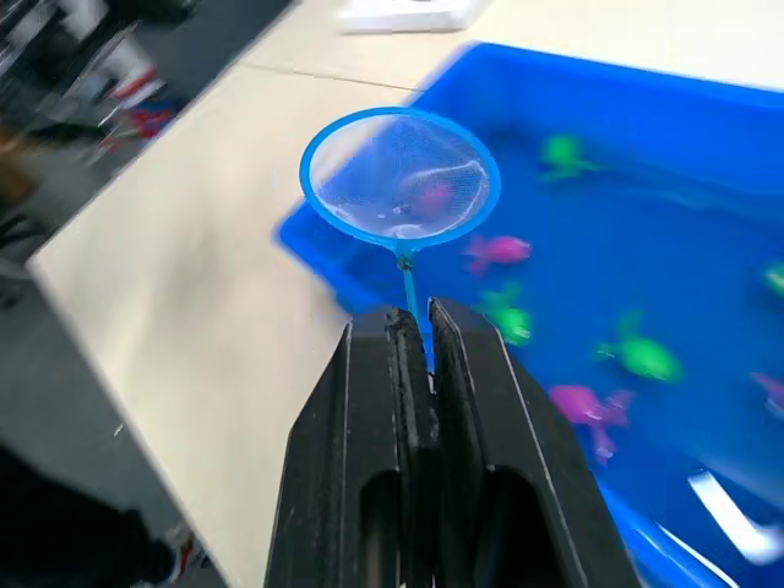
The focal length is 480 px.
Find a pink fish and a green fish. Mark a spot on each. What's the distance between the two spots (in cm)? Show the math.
Pink fish: pixel (502, 250), depth ~ 28.8 cm
Green fish: pixel (641, 354), depth ~ 22.7 cm
Difference in the image plane ~ 7.5 cm
Depth difference = 28.8 - 22.7 = 6.1 cm
Straight-line distance = sqrt(difference in the image plane**2 + depth difference**2) = sqrt(7.5**2 + 6.1**2) = 9.7 cm
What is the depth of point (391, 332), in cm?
7.6
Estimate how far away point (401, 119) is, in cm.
19.6
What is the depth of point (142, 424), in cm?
38.8
